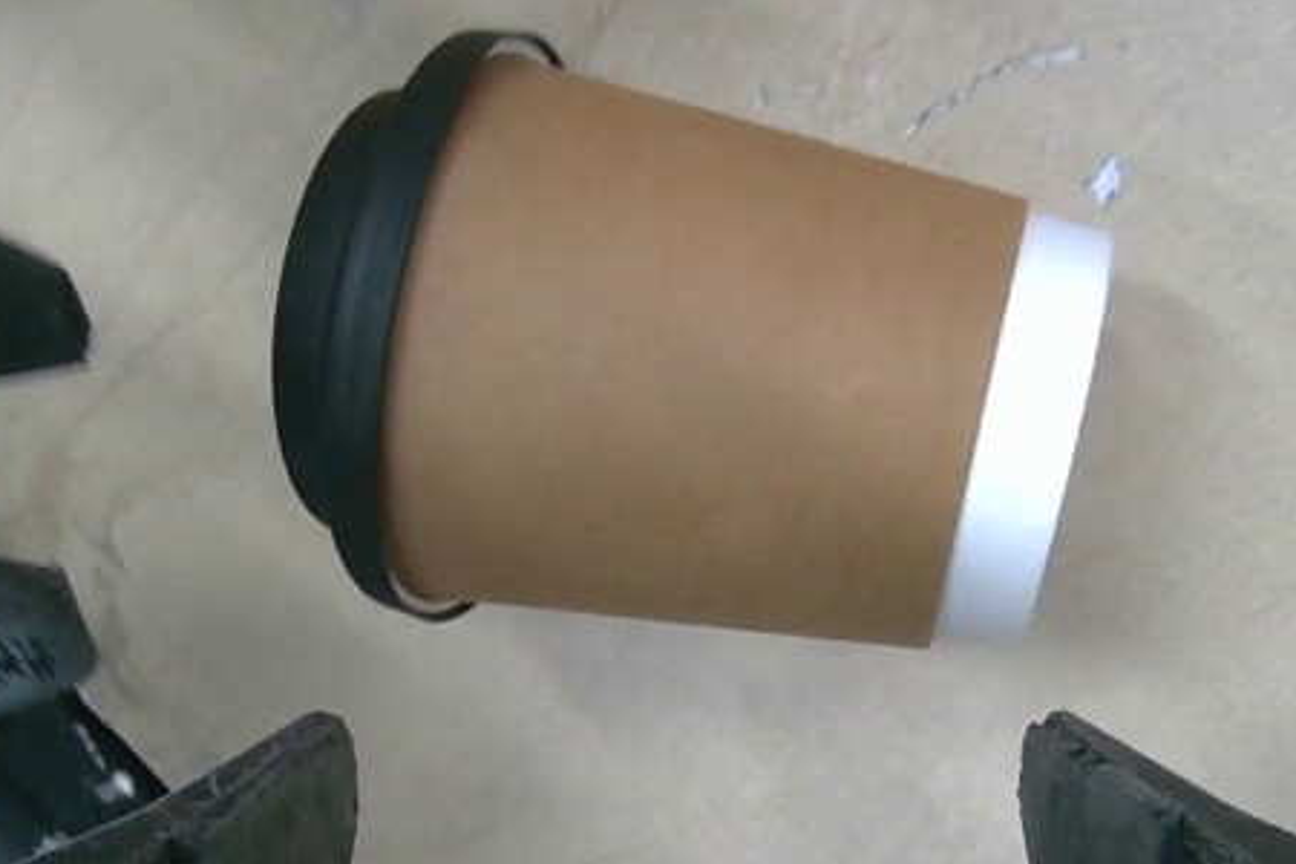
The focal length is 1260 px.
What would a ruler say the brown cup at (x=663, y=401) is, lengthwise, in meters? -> 0.103 meters
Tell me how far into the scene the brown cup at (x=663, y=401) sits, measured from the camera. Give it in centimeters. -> 15.8 centimeters
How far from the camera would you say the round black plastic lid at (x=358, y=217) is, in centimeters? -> 15.8 centimeters
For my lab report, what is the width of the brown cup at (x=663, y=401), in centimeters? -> 6.9 centimeters
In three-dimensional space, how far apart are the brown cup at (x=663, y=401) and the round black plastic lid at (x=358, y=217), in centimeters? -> 4.5 centimeters
